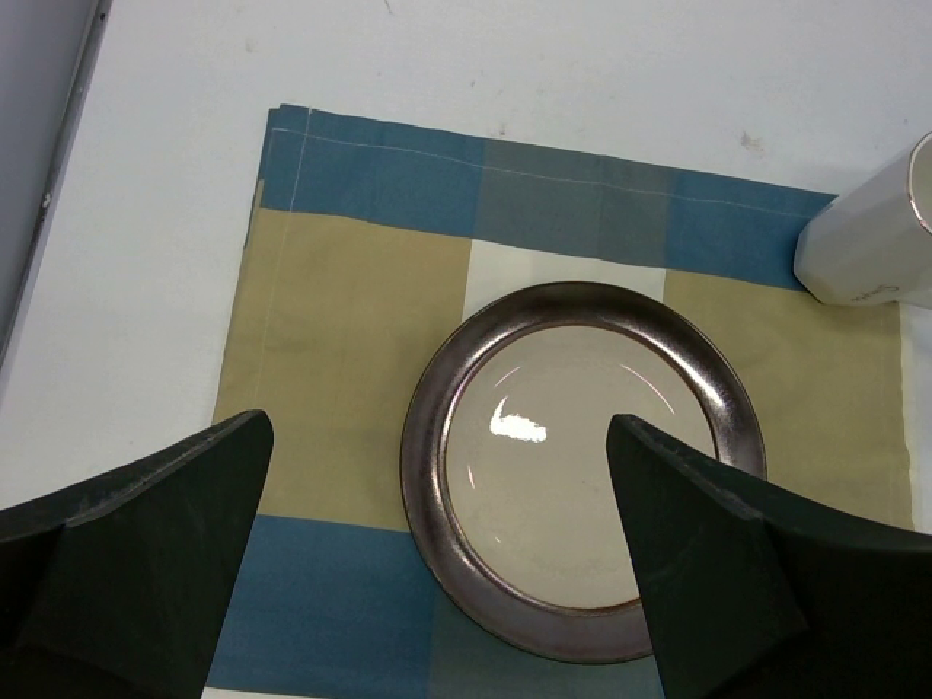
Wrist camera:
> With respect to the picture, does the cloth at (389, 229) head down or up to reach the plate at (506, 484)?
down
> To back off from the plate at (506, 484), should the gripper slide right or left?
left
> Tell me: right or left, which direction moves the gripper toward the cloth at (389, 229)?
left
